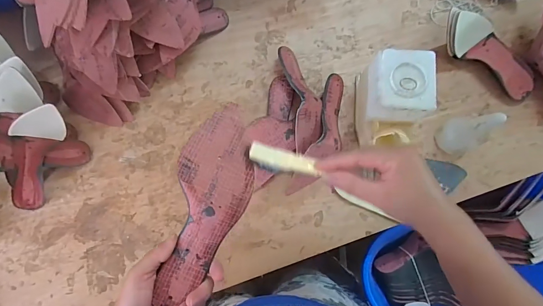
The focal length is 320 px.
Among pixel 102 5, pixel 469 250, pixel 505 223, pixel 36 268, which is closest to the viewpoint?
pixel 469 250

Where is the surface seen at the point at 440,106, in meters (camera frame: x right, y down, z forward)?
(0.359, -0.098, 0.719)

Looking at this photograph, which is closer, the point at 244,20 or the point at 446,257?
the point at 446,257

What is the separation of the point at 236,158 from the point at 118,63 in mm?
394

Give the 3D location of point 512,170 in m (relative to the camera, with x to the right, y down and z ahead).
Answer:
(0.484, 0.037, 0.685)

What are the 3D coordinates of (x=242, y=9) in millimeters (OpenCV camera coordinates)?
(-70, -328, 745)

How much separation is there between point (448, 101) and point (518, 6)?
272 mm

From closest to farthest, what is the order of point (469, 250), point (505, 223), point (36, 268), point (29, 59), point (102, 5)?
1. point (469, 250)
2. point (102, 5)
3. point (36, 268)
4. point (29, 59)
5. point (505, 223)

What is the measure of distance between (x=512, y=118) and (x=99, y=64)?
85.2 centimetres

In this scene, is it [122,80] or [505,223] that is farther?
[505,223]

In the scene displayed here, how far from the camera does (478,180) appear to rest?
687mm

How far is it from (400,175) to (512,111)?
573mm

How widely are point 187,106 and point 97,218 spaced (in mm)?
302

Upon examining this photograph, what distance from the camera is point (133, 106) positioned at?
68.6 cm

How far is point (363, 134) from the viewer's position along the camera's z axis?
2.203ft

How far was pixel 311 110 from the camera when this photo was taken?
0.64 m

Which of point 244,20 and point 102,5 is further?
point 244,20

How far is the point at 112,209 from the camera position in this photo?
2.084 feet

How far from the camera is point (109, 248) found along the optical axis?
2.040 feet

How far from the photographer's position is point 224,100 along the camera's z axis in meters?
0.70

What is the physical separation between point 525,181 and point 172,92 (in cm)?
85.9

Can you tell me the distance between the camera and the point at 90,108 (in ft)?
2.11

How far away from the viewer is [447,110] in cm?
70.8
